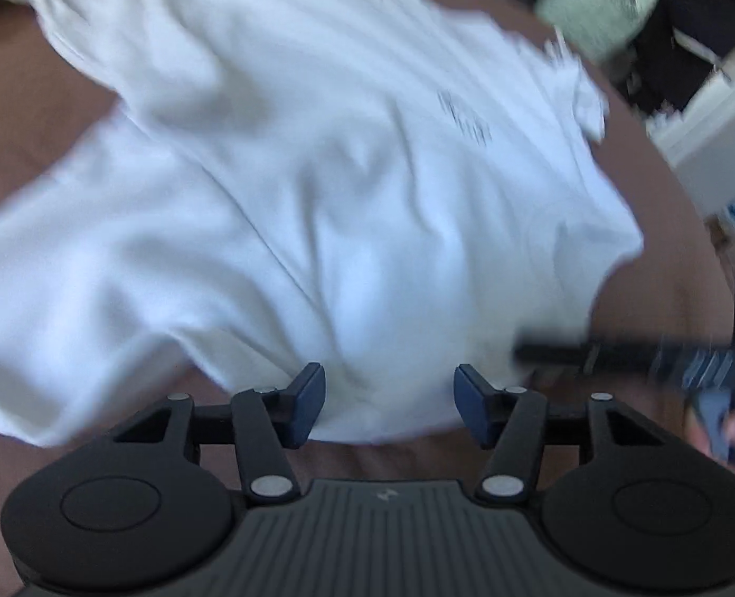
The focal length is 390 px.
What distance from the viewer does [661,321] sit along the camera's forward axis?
318 mm

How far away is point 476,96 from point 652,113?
179.5 centimetres

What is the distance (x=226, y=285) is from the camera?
0.17 meters

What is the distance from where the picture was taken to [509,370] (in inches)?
8.42

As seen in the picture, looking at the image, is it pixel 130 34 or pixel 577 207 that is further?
pixel 577 207

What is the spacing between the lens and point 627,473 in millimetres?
57

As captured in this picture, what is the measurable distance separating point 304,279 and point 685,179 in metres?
2.84

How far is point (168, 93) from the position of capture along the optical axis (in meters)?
0.20

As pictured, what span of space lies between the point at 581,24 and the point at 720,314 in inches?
38.62

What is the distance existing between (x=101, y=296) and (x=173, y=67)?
17.3cm

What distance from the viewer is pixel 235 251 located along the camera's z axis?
0.18m

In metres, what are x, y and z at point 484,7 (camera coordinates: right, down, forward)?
(0.201, -0.514, 0.533)

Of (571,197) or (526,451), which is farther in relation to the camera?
(571,197)

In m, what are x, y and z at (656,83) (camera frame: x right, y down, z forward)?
(1.234, -0.922, 1.161)

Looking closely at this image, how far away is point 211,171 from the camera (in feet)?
0.62

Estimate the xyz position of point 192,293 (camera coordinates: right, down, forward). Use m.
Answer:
(-0.076, -0.002, 0.159)

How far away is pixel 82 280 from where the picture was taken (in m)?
0.14

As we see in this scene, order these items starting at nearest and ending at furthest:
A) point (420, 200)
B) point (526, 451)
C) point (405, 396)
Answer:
point (526, 451)
point (405, 396)
point (420, 200)

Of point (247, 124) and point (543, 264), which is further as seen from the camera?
point (543, 264)

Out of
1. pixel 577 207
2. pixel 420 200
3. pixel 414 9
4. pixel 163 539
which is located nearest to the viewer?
pixel 163 539

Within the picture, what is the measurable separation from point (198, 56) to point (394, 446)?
281 millimetres

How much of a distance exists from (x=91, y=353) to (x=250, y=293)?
0.08 m

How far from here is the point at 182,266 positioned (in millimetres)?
163
